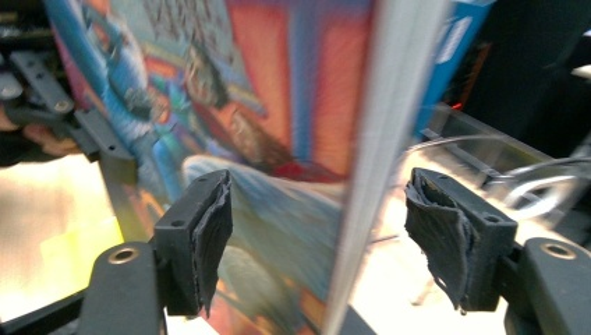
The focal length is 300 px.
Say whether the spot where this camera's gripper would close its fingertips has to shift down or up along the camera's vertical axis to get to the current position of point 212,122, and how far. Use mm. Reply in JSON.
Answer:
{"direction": "up", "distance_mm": 26}

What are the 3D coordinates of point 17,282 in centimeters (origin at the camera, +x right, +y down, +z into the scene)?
(-22.3, 9.2, 24.3)

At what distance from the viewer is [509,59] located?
1.61m

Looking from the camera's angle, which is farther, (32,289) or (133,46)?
(32,289)

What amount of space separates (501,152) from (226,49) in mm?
324

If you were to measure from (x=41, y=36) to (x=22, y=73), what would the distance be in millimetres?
23

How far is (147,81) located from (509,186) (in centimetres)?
22.9

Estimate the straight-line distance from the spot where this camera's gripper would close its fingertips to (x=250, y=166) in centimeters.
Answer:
2.7

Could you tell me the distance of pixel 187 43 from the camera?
0.11 meters

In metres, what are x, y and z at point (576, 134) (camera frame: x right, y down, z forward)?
(1.463, -0.175, 1.558)

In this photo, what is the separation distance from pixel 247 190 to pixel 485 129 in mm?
309

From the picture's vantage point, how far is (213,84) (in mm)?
110

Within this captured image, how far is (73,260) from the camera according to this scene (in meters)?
0.27

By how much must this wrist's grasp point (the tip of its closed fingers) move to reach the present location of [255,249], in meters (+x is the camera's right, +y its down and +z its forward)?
(-0.026, 0.027, 0.021)

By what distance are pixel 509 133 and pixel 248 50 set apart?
1.81 metres

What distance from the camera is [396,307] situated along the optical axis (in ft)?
0.88

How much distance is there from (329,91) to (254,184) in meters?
0.05

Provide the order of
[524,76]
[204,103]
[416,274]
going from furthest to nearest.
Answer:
[524,76] → [416,274] → [204,103]

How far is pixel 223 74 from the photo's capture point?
10.5 centimetres

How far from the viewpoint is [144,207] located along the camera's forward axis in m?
0.20

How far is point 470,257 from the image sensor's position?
0.07m

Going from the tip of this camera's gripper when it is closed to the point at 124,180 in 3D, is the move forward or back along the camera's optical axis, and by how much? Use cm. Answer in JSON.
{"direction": "forward", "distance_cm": 6.8}

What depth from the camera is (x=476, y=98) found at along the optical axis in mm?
1878

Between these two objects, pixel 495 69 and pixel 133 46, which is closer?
pixel 133 46

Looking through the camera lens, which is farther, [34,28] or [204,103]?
[34,28]

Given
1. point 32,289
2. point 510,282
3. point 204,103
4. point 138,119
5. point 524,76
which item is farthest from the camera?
point 524,76

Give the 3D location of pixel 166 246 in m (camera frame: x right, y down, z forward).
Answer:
(-0.028, 0.017, 0.066)
